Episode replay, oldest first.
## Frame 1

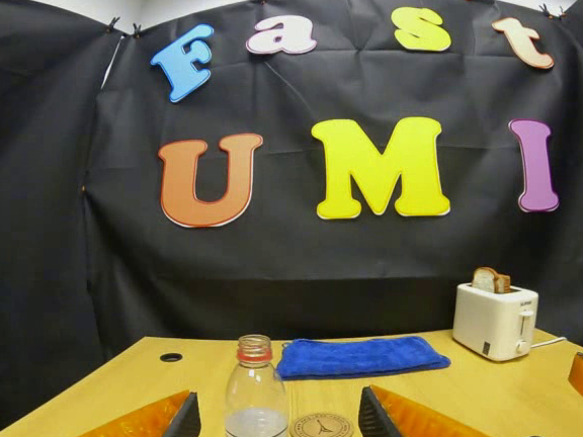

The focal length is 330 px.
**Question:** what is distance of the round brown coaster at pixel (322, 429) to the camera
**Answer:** Approx. 13.4 inches

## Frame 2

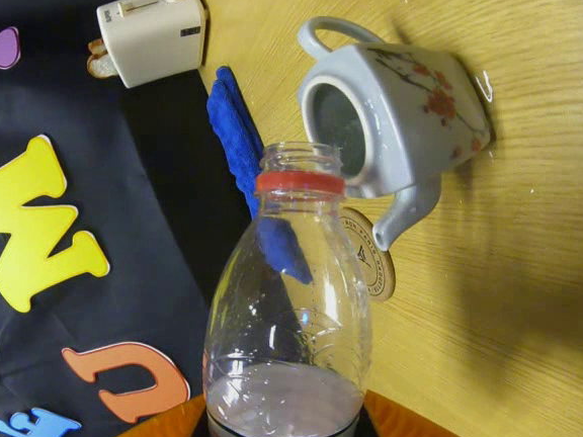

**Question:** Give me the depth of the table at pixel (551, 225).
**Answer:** Approx. 4.6 inches

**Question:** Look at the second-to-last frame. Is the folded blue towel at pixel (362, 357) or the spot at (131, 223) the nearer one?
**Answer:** The folded blue towel at pixel (362, 357)

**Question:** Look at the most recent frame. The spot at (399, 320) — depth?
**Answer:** Approx. 11.5 inches

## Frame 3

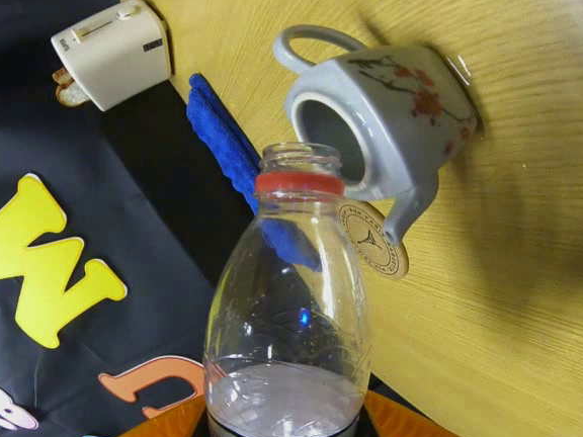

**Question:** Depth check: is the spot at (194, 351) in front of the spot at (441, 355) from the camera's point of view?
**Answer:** No

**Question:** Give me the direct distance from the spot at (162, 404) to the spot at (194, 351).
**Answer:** Approx. 8.2 inches

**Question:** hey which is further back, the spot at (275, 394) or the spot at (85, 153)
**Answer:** The spot at (85, 153)

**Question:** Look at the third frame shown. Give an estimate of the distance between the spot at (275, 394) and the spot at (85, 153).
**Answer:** Approx. 25.0 inches

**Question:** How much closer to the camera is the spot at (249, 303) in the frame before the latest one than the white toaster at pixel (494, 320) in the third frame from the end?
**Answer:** 16.9 inches

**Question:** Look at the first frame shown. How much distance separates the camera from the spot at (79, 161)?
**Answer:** Approx. 32.0 inches

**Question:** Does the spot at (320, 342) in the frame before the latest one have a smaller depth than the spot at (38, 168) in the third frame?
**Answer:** Yes

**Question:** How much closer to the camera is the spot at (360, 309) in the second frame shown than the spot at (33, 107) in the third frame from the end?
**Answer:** 22.6 inches

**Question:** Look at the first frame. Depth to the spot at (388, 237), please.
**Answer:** Approx. 29.8 inches

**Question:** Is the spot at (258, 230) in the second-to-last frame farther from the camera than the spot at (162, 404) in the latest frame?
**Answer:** No

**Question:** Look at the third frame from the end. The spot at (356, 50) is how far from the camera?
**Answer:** Approx. 33.1 inches

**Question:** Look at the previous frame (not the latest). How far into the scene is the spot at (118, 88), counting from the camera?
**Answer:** Approx. 21.3 inches

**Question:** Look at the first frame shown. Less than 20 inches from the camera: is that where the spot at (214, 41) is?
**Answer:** No

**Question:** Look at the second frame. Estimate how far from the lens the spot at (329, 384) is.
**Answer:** Approx. 3.3 inches

